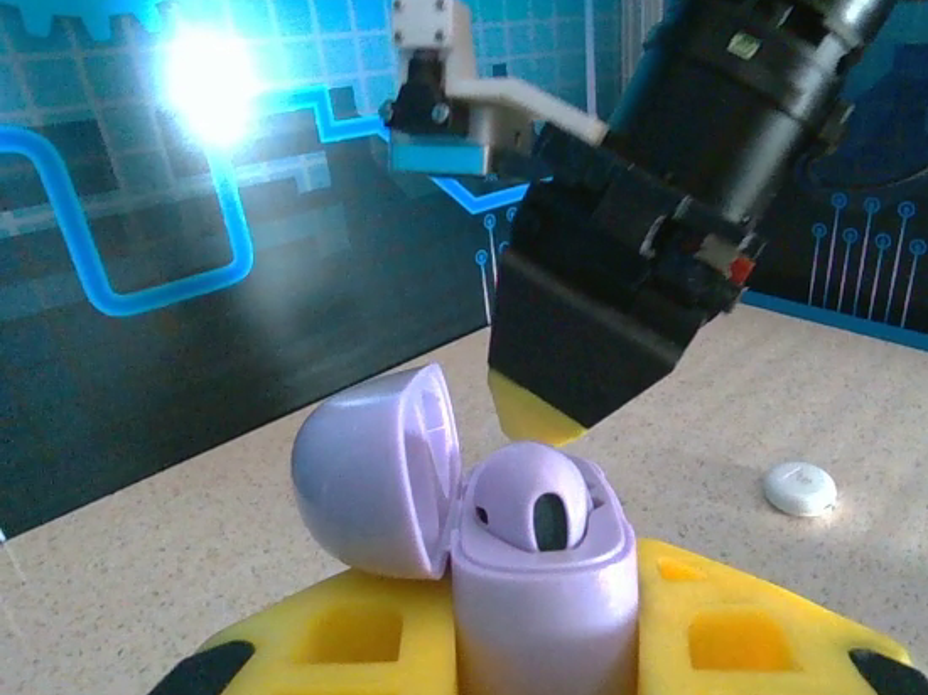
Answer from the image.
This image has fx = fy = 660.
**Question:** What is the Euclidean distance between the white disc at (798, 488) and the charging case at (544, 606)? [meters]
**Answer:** My estimate is 0.454m.

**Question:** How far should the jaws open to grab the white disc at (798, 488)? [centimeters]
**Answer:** Around 5.0cm across.

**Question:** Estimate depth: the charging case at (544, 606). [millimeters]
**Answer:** It's 66mm away.

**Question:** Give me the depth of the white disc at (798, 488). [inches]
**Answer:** 18.6in.

